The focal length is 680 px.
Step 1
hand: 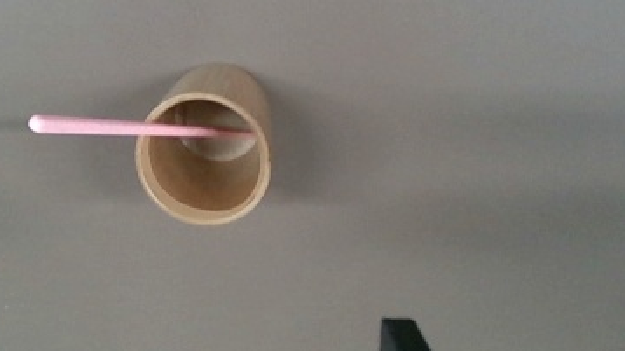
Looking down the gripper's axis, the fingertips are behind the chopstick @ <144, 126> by 0.229 m.
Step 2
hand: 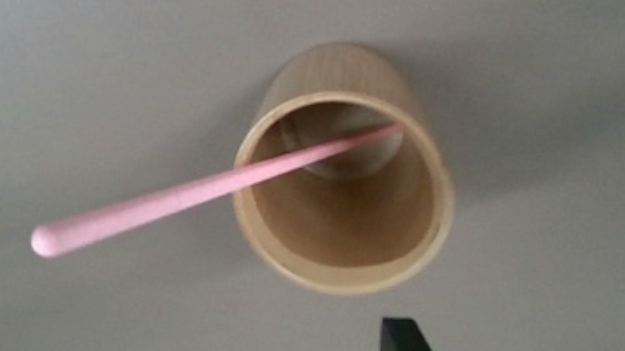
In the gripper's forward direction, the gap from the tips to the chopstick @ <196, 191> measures 0.067 m.
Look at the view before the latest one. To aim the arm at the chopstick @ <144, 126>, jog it 0.038 m left and 0.010 m up.
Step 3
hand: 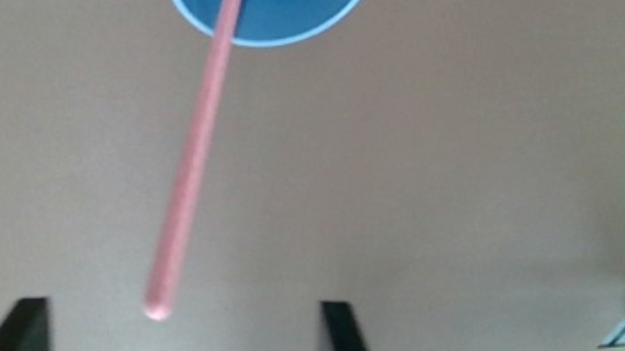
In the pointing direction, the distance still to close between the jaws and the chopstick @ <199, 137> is 0.051 m.
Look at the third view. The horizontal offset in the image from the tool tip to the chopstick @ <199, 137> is 0.001 m right.
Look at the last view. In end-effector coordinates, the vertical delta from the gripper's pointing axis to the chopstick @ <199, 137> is 0.038 m up.
